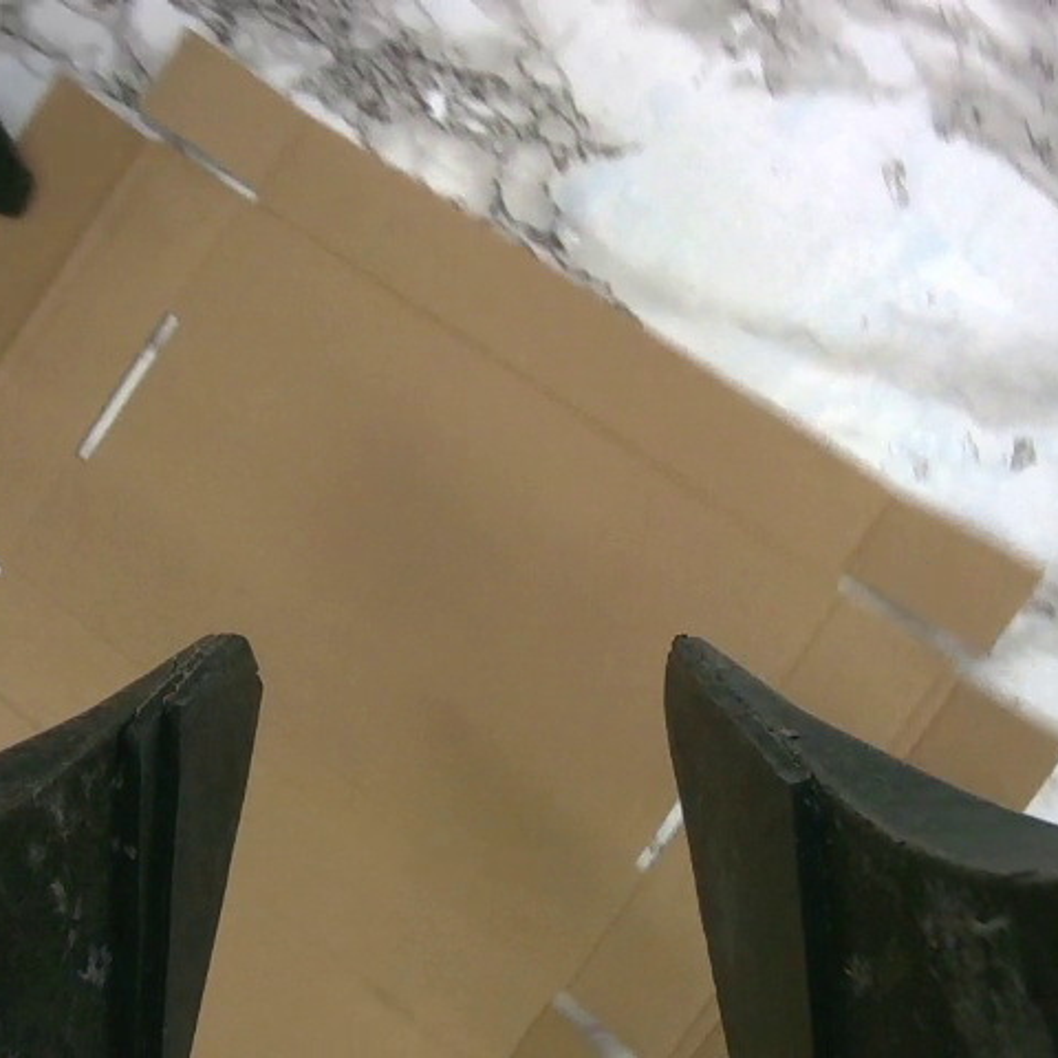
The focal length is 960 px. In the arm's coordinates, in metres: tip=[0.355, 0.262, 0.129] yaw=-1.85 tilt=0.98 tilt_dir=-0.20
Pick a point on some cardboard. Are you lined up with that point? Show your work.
Cardboard: pixel (417, 479)
Spot straight below the gripper: (521, 644)
Offset right in the image ~ -0.028 m
Offset up in the image ~ 0.045 m
Image right, in the arm's axes = (cos(yaw), sin(yaw)) = (cos(-1.85), sin(-1.85)) = (-0.276, -0.961)
Image up, in the arm's axes = (-sin(yaw), cos(yaw)) = (0.961, -0.276)
Move = offset right * image right + offset up * image up = -0.028 * (-0.276, -0.961) + 0.045 * (0.961, -0.276) = (0.051, 0.014) m
Goal = tip + move = (0.355, 0.262) + (0.051, 0.014) = (0.406, 0.276) m
Distance to move = sqrt(0.051**2 + 0.014**2) = 0.053 m
Lined up (within 0.02 m)? 0.053 >= 0.02, so no
